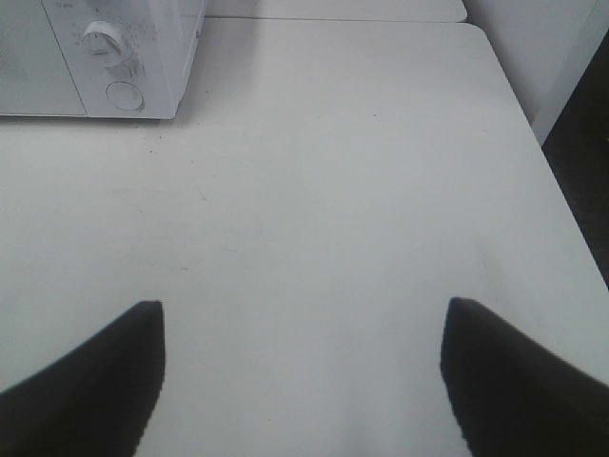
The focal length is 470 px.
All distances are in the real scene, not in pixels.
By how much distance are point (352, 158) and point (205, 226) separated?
0.168 m

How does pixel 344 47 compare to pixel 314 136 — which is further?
pixel 344 47

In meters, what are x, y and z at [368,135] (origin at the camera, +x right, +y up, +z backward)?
(0.071, 0.080, -0.518)

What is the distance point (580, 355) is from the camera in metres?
0.356

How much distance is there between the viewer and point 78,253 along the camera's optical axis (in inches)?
16.10

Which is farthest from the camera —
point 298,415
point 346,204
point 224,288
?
point 346,204

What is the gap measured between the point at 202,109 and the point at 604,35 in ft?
1.392

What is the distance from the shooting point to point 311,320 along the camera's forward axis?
370mm

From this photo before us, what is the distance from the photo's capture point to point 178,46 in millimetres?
510

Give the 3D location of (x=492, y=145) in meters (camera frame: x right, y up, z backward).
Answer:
(0.202, 0.069, -0.512)

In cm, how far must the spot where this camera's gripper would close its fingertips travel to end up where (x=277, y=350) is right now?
24.5

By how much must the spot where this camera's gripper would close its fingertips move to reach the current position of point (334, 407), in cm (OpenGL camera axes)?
(2.1, -10.4, -20.6)

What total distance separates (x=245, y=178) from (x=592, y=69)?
16.01 inches

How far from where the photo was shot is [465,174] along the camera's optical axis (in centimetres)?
48.1

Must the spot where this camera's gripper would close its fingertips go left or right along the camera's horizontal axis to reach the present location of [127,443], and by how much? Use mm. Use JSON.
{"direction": "left", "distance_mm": 35}

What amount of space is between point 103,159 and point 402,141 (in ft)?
1.026

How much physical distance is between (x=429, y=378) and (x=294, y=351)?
3.88 inches

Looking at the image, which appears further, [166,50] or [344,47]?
[344,47]

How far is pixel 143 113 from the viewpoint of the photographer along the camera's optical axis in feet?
1.652

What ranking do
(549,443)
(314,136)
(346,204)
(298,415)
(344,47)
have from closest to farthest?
(549,443)
(298,415)
(346,204)
(314,136)
(344,47)

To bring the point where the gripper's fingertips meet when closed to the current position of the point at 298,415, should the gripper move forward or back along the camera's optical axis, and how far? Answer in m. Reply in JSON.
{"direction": "forward", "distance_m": 0.203}

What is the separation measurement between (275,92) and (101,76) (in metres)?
0.191

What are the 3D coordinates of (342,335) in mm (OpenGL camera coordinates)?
(29, -96, -362)

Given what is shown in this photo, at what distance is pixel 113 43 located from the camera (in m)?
0.426

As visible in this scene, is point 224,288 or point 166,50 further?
point 166,50

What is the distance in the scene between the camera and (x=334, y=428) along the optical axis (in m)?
0.318

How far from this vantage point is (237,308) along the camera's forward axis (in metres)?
0.376
